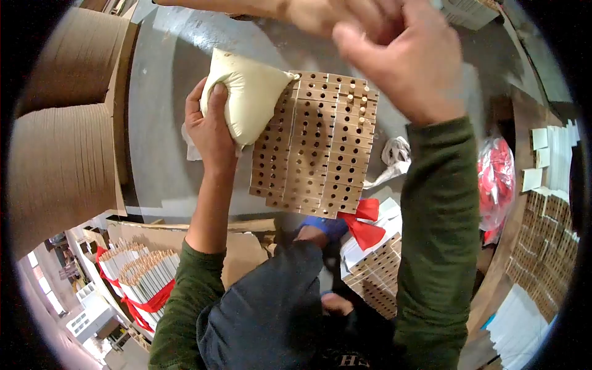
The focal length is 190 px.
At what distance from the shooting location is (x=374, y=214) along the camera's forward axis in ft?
1.100

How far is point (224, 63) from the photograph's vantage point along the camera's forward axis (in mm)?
188

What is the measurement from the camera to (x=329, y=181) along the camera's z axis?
0.946ft

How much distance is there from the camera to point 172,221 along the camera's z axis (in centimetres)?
62.0

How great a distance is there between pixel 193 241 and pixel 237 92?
231mm

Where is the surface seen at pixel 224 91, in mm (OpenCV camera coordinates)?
(-90, -120, 198)

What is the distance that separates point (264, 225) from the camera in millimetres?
468

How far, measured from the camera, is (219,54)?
18.9cm

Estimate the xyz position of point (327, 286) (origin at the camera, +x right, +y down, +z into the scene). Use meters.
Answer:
(0.098, 0.316, 0.553)

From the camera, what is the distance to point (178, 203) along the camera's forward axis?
60.8cm

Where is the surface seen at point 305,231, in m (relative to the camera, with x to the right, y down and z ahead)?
(0.020, 0.110, 0.480)

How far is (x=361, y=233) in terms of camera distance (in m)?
0.331

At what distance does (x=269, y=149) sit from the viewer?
0.293 metres
